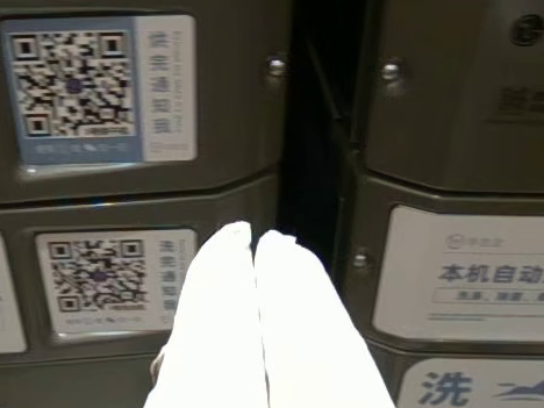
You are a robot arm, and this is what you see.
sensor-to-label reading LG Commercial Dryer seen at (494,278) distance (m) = 0.493
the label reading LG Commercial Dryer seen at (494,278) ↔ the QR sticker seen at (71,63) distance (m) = 0.298
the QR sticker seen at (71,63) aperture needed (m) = 0.063
